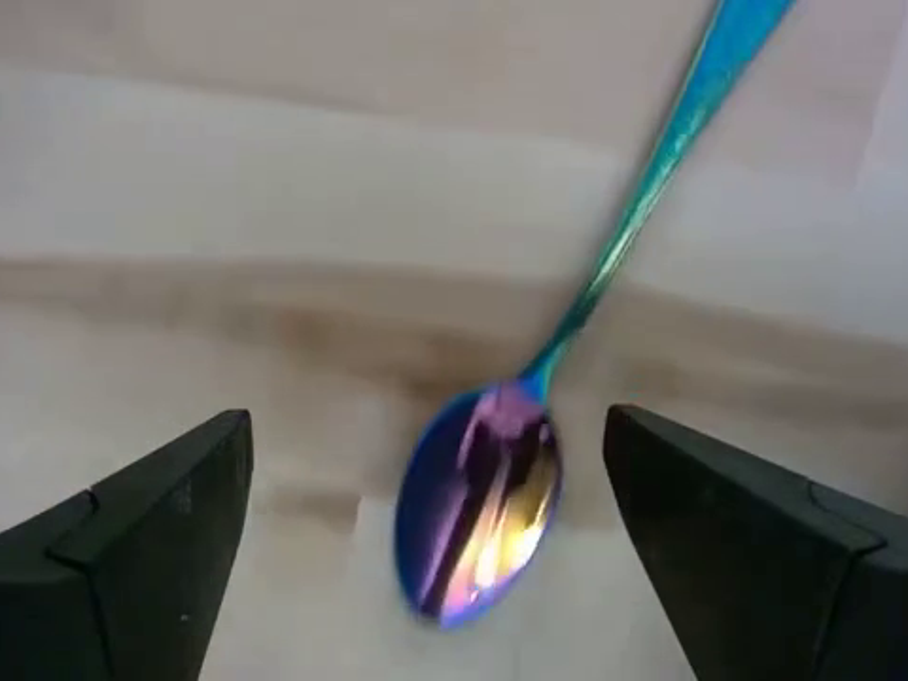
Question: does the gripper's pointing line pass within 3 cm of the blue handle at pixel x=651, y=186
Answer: No.

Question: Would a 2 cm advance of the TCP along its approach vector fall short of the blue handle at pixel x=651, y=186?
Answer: Yes.

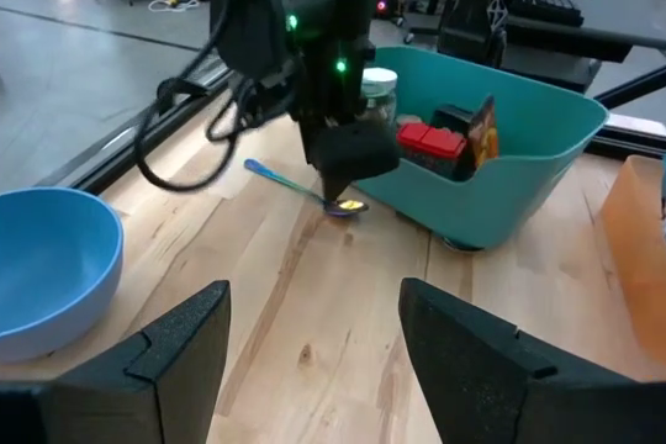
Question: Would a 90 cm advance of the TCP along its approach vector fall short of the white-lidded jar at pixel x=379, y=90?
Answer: No.

